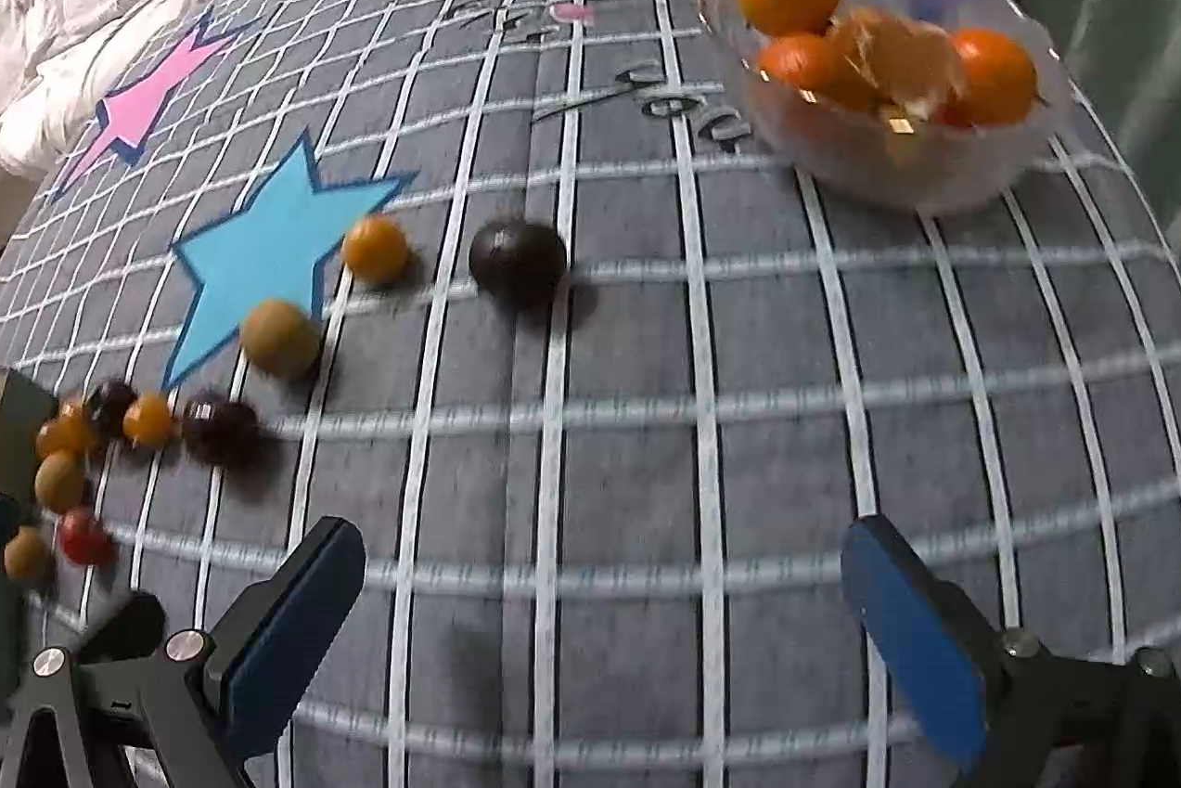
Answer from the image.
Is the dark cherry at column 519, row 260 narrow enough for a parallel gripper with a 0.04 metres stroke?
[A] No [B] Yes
[B] Yes
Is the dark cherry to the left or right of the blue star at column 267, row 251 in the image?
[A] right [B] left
[A] right
